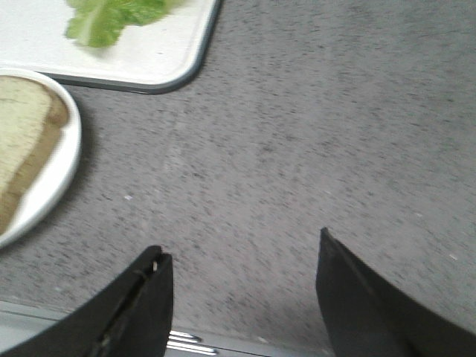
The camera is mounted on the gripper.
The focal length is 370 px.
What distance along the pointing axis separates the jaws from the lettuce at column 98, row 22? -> 0.290 m
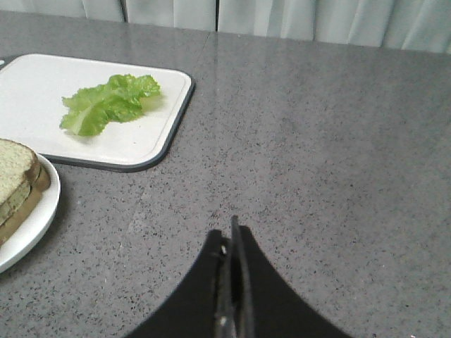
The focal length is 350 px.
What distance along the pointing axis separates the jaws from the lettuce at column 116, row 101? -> 0.373 m
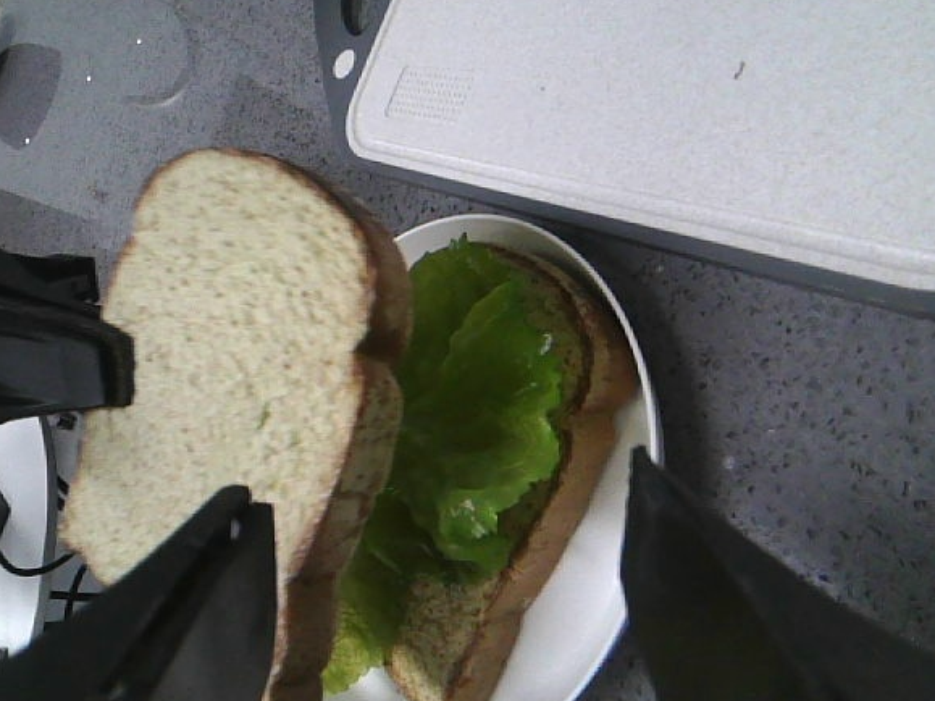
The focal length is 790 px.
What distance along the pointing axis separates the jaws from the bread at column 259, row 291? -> 0.091 m
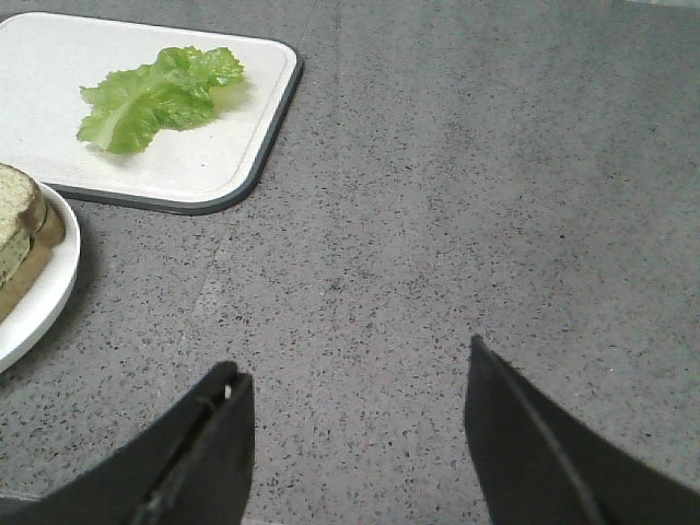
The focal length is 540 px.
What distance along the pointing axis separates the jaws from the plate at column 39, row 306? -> 0.189 m
